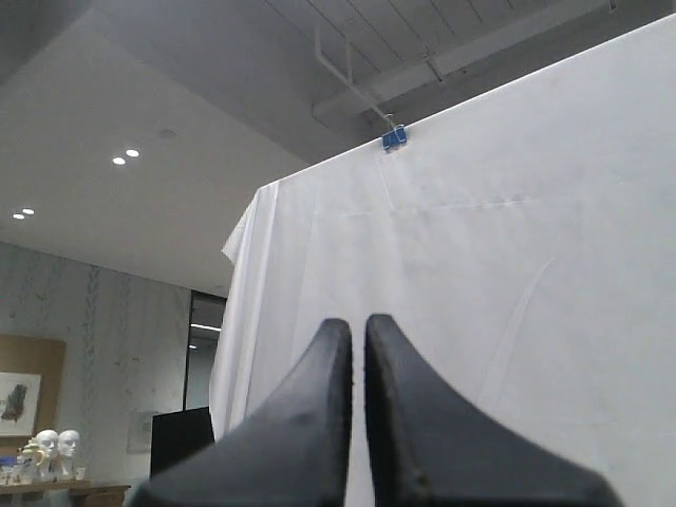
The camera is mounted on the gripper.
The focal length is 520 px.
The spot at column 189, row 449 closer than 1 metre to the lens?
no
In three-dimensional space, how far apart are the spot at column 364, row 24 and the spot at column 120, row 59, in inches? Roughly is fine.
approximately 51 inches
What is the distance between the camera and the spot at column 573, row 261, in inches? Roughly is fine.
approximately 24 inches
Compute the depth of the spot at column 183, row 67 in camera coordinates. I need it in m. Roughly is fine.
approximately 2.75 metres
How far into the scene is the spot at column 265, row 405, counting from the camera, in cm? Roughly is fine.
approximately 8 centimetres
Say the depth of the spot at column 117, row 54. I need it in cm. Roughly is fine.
approximately 258 centimetres
